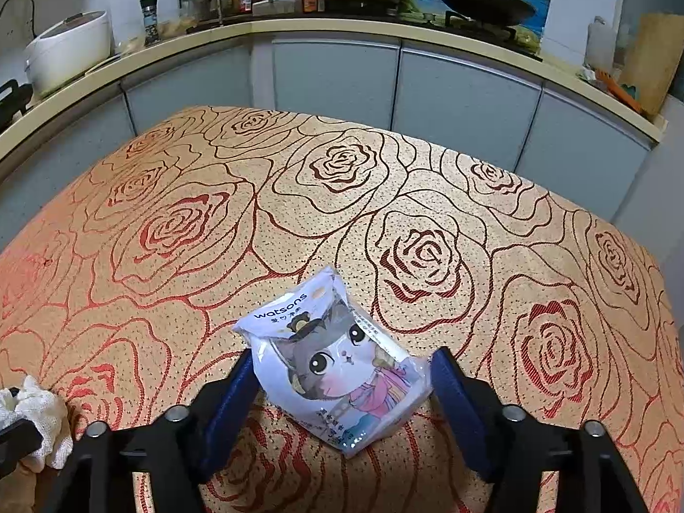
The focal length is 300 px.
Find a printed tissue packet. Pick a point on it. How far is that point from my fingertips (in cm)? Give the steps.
Where the fingertips would meet: at (348, 361), depth ≈ 12.9 cm
Printed tissue packet: at (324, 362), depth ≈ 9.7 cm
Forward = object depth − fingertip depth = 9.7 − 12.9 = -3.2 cm
Right of the fingertips ≈ -0.8 cm
Down from the fingertips ≈ -0.9 cm
Distance = √(forward² + right² + down²) = √((-3.2)² + (-0.8)² + (-0.9)²) = 3.4 cm
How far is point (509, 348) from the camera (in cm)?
14.0
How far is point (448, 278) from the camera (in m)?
0.17
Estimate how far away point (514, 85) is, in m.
0.54
